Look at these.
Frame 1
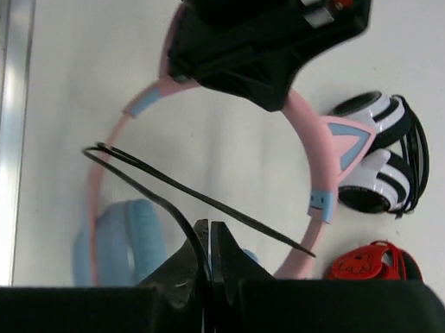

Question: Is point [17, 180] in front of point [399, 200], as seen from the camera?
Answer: yes

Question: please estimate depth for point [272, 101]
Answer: Its depth is about 0.230 metres.

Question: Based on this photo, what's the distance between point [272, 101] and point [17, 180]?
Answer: About 0.229 metres.

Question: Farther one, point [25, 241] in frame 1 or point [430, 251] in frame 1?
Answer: Point [430, 251] in frame 1 is the more distant one.

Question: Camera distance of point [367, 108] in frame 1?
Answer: I'd say 0.386 metres.

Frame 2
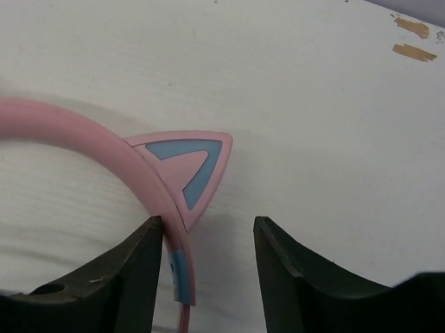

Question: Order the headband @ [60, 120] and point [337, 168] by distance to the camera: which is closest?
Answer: Looks like the headband @ [60, 120].

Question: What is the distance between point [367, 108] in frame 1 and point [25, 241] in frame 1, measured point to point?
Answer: I'd say 0.374 metres.

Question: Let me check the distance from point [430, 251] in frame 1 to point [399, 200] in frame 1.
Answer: About 0.227 metres apart.

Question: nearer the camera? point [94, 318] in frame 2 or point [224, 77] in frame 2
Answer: Point [94, 318] in frame 2.

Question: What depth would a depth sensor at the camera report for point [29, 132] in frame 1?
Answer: Somewhere near 0.296 metres.

